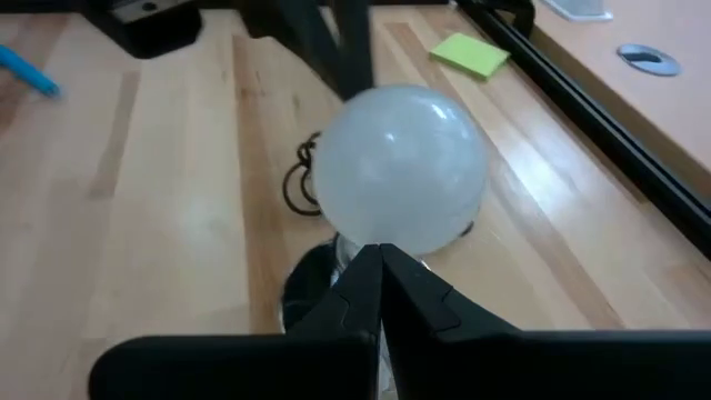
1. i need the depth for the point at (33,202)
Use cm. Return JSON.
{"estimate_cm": 25.3}
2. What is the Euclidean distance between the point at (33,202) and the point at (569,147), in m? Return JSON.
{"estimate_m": 0.441}
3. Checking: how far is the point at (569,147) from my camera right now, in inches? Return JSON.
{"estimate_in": 13.5}
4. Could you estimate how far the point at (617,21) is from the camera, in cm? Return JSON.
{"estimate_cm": 52.9}
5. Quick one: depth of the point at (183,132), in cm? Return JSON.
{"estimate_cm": 31.2}
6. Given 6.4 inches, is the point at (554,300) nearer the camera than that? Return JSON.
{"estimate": false}
